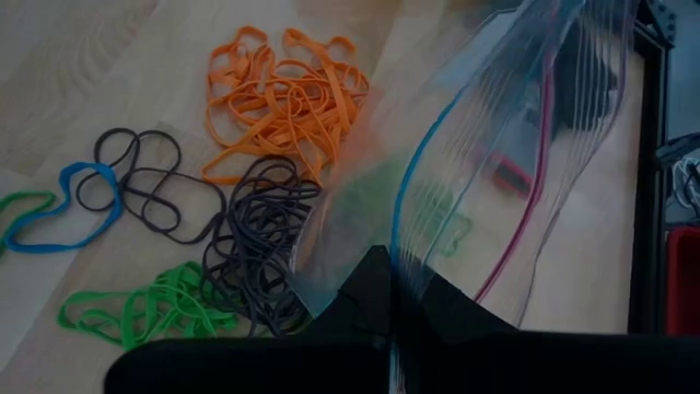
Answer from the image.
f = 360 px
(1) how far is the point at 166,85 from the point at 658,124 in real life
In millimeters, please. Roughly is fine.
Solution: Going straight from the point at 658,124 to the point at 166,85 covers 544 mm.
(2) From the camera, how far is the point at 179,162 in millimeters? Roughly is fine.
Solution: The point at 179,162 is at a depth of 243 mm.
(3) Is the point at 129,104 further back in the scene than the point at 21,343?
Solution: Yes.
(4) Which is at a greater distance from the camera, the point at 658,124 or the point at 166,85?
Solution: Ranking the point at 658,124 and the point at 166,85 by depth, the farther comes out as the point at 658,124.
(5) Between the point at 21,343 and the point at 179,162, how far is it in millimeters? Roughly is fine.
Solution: The point at 179,162 and the point at 21,343 sit about 132 mm from each other.
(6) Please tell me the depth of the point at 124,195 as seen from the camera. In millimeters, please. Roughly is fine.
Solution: The image puts the point at 124,195 at a depth of 226 mm.
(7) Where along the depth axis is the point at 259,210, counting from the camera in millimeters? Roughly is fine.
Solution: The image puts the point at 259,210 at a depth of 254 mm.
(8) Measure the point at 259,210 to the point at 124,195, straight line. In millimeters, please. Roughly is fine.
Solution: The segment joining the point at 259,210 and the point at 124,195 has a length of 86 mm.
